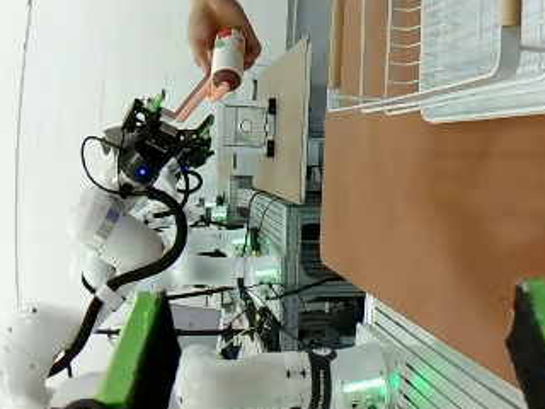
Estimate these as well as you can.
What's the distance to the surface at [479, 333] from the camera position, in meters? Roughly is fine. 0.7
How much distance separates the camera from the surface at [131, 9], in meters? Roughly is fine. 3.7
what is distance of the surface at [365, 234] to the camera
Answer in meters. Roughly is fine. 1.1
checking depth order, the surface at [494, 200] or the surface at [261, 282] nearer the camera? surface at [494, 200]
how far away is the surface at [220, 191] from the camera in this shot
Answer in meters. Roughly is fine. 3.0
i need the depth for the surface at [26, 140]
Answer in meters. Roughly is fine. 3.5
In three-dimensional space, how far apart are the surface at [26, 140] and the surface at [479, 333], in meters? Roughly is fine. 3.4
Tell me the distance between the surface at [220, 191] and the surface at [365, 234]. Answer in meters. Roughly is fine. 2.0
